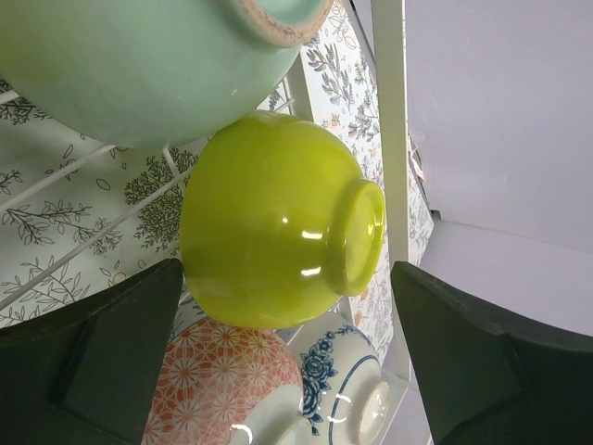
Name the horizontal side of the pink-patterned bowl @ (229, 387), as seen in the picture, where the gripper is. right
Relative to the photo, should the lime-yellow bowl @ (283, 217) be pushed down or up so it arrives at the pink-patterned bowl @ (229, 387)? down
